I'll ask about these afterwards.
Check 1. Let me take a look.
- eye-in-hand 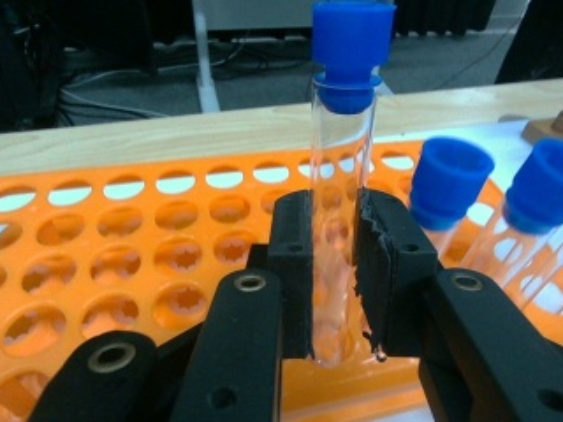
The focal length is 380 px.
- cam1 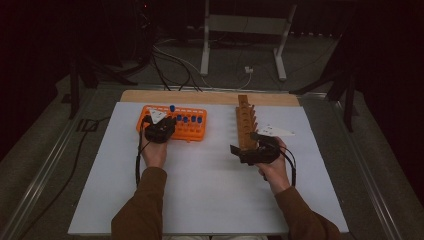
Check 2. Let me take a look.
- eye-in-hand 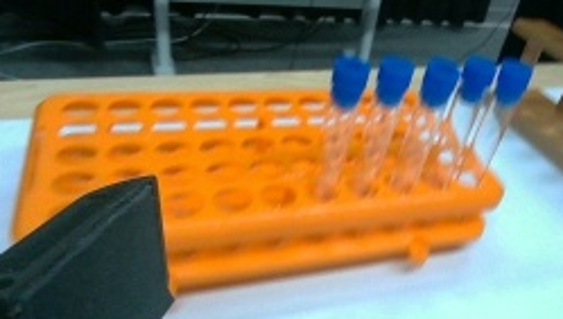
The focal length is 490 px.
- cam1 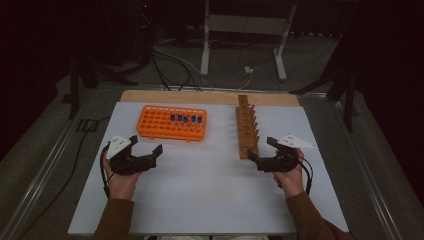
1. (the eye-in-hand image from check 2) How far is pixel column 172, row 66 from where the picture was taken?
~180.1 cm
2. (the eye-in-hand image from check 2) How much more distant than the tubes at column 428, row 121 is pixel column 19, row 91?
~20.1 cm
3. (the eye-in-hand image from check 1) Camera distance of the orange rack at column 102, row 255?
~14.9 cm
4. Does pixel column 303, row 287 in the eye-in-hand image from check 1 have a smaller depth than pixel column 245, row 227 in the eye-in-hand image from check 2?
Yes
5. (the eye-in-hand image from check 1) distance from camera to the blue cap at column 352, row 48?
~6.3 cm
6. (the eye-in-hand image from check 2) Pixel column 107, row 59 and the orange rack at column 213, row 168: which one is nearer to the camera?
The orange rack at column 213, row 168
